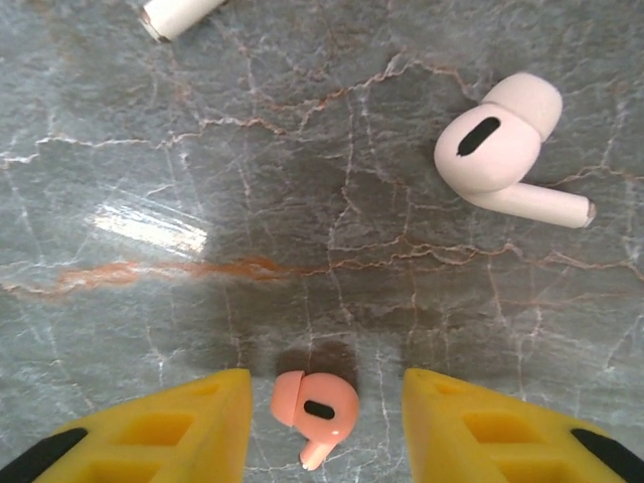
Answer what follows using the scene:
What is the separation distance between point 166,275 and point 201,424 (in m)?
0.037

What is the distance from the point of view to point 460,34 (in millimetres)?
67

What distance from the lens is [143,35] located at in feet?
0.230

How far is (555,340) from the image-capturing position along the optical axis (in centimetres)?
9.1

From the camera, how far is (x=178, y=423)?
7.0 centimetres

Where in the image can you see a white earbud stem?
(182, 12)

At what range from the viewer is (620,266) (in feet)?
0.271

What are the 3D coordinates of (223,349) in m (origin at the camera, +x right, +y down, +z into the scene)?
(-0.025, 0.028, 0.097)

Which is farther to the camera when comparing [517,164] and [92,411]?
[92,411]

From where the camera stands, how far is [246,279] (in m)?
0.089

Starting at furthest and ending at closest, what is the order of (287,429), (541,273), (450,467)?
(287,429) > (541,273) > (450,467)

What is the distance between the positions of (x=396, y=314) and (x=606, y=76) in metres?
0.061

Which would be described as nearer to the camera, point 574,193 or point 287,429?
point 574,193

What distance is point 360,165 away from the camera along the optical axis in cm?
7.7

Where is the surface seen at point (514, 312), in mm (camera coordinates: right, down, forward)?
(43, 17, 88)

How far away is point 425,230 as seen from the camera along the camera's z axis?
0.082m

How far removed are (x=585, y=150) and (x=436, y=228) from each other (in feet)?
0.102

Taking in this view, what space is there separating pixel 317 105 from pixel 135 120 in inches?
1.41
